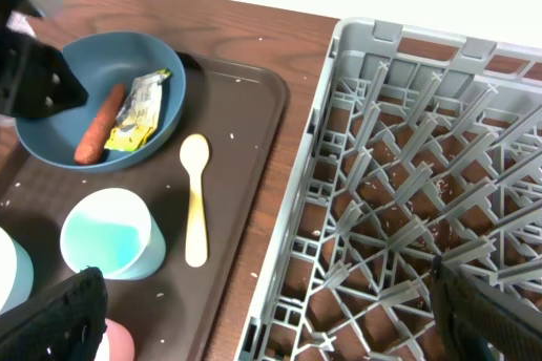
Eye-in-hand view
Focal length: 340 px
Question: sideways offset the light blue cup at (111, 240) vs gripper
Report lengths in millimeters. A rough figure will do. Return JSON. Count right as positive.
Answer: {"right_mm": -145}

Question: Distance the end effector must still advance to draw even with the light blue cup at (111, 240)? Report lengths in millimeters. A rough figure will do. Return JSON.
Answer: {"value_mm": 195}

